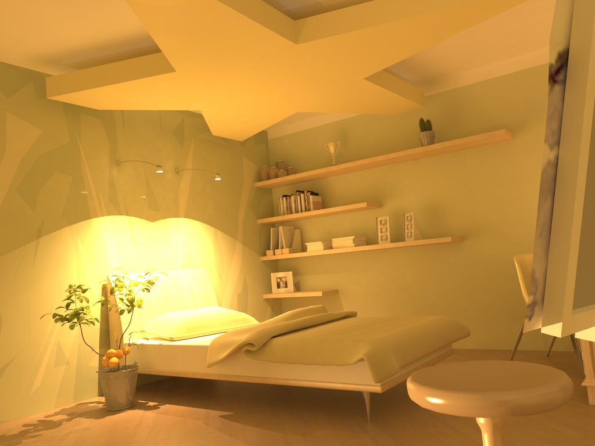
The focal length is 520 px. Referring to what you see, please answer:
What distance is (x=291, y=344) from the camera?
2863 millimetres

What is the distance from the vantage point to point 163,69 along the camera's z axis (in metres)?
3.37

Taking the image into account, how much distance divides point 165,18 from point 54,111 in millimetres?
1631

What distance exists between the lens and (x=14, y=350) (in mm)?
3383

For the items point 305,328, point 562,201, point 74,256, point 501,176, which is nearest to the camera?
point 562,201

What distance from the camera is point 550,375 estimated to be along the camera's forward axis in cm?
111

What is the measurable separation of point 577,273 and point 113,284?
3.80 m

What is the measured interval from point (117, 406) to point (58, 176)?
170cm

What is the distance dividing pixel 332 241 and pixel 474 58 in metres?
2.14

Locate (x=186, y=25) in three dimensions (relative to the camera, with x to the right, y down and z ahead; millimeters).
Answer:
(-592, -1050, 2743)

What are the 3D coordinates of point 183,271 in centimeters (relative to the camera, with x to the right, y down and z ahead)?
(-101, 43, 454)

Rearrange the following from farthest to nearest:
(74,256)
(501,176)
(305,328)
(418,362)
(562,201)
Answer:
(501,176)
(74,256)
(305,328)
(418,362)
(562,201)

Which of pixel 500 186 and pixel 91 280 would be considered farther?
pixel 500 186

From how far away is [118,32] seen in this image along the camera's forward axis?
3.26 m

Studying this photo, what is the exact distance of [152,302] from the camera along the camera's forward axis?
4.11 metres

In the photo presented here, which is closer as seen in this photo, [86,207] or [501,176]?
[86,207]

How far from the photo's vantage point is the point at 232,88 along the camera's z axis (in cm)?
373

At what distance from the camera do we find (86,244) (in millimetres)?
3886

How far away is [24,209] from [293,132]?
9.62ft

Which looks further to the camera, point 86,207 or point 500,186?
point 500,186

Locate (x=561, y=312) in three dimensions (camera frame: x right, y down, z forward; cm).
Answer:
(26, 9, 51)

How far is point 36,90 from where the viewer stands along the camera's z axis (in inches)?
146

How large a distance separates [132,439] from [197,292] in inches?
74.6
